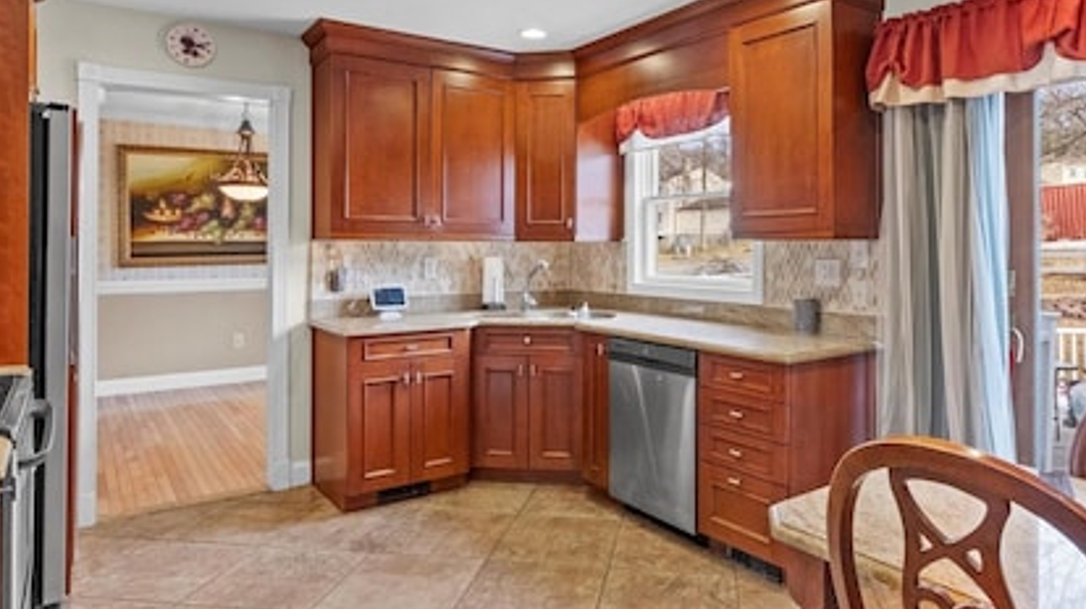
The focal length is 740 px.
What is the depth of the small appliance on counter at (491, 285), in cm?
443.8
